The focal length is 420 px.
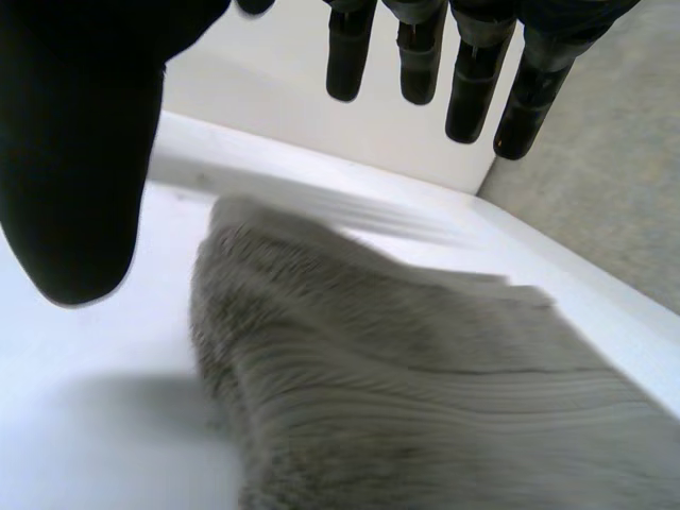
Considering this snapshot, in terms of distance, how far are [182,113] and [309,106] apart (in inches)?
6.83

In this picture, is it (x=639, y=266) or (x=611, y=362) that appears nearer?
(x=611, y=362)

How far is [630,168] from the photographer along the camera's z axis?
23.29 inches

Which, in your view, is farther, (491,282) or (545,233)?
(545,233)

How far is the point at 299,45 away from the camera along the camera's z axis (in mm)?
548

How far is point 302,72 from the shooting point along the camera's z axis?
0.569 meters

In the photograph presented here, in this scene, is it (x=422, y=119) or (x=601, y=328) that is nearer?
(x=601, y=328)

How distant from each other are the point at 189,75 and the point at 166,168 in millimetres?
207

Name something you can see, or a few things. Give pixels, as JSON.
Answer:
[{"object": "towel", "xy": [424, 383]}]

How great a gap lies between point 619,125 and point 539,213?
171 mm

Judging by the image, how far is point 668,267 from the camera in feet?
1.768

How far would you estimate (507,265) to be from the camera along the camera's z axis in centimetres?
45.7

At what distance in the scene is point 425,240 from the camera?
1.410 feet

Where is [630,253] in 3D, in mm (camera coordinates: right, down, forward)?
(411, 3, 580)

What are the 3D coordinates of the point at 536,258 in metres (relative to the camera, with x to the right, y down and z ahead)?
(0.254, 0.009, 0.531)

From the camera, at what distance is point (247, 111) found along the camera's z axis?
565mm

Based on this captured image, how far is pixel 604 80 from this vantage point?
0.639 m

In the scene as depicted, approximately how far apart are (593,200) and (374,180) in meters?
0.339
